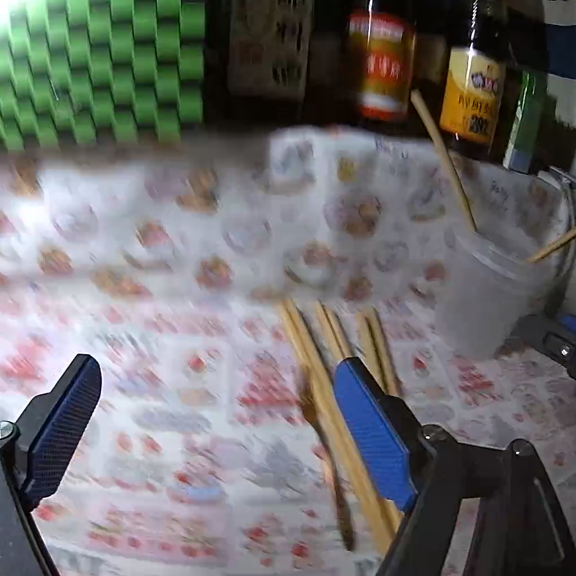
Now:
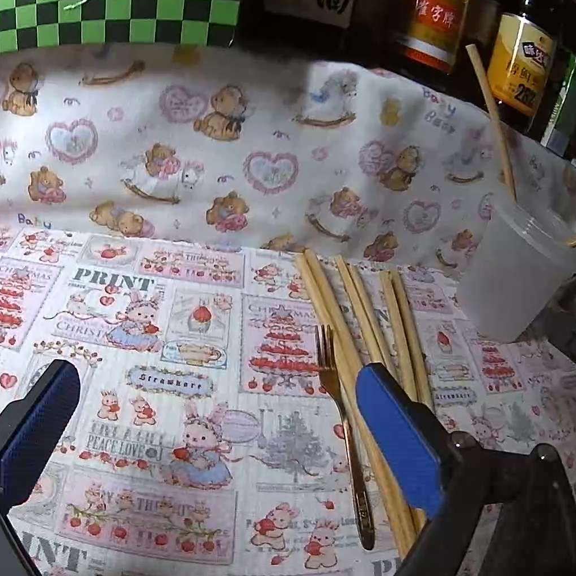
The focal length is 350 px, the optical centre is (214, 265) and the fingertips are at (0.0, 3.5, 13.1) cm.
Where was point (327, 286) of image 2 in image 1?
[305, 330]
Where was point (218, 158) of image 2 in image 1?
[201, 229]
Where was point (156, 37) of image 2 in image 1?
[137, 136]
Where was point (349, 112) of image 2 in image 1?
[309, 175]
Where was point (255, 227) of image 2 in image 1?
[238, 285]
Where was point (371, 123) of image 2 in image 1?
[330, 182]
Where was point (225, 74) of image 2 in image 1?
[198, 157]
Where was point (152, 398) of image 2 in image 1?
[157, 435]
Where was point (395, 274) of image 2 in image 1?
[369, 311]
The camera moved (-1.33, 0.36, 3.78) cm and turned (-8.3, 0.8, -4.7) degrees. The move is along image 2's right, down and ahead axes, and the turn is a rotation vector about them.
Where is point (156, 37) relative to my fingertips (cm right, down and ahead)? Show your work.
In image 1: (137, 136)
Lens distortion: too large to triangulate
Depth ≈ 15.0 cm
Right of the camera ≈ -3.0 cm
Down from the camera ≈ -11.7 cm
From the fingertips = (right, down, depth) − fingertips = (-3.0, -11.7, 15.0) − (0.0, 3.5, 13.1) = (-3.0, -15.2, 1.9) cm
Would closing now pinch that exact spot? no
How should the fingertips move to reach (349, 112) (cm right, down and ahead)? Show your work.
In image 1: (309, 175)
Lens distortion: too large to triangulate
Depth ≈ 19.6 cm
Right of the camera ≈ 8.6 cm
Down from the camera ≈ -9.8 cm
From the fingertips = (right, down, depth) − fingertips = (8.6, -9.8, 19.6) − (0.0, 3.5, 13.1) = (8.6, -13.3, 6.5) cm
Would closing now pinch that exact spot? no
